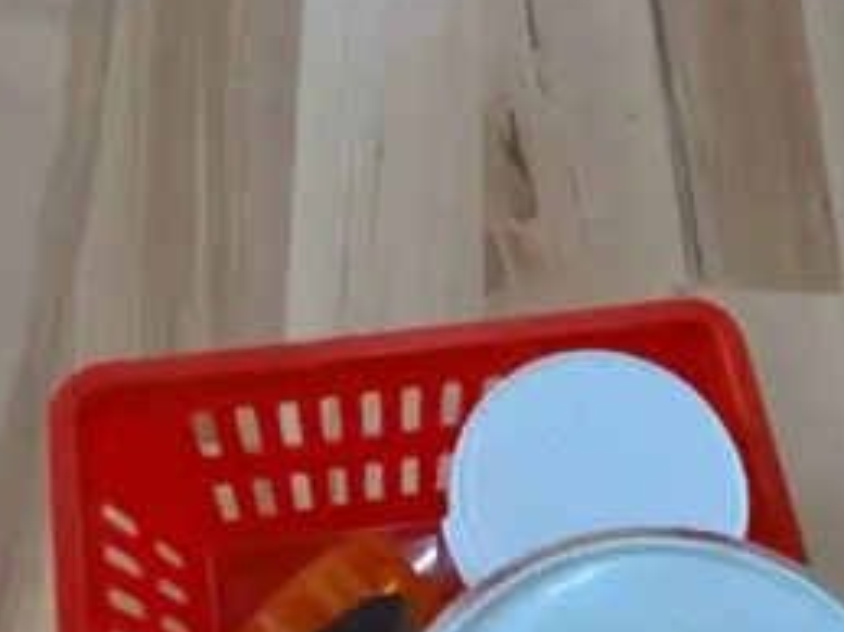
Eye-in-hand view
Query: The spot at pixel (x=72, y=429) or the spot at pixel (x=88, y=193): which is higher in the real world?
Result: The spot at pixel (x=72, y=429)
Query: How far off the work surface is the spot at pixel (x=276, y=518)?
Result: 0.017 meters
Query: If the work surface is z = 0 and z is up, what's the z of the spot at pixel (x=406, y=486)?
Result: 0.026 meters
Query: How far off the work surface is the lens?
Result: 0.215 meters
